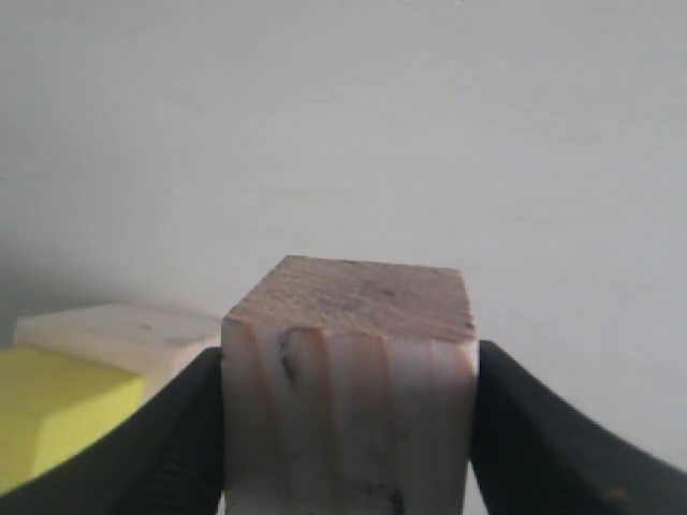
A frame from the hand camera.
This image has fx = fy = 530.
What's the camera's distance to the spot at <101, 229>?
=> Approximately 32.4 cm.
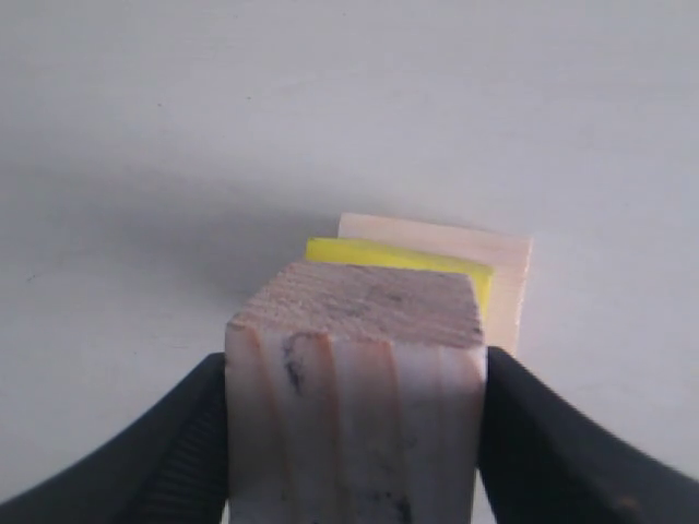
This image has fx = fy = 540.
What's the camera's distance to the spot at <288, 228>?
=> Approximately 33.2 cm.
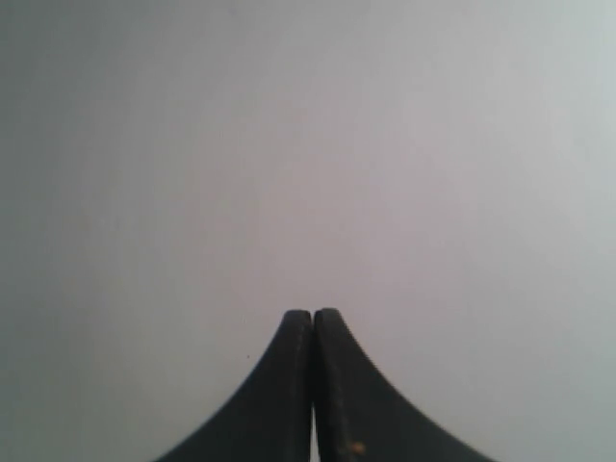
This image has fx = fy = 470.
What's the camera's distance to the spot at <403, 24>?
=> Approximately 49.8 cm.
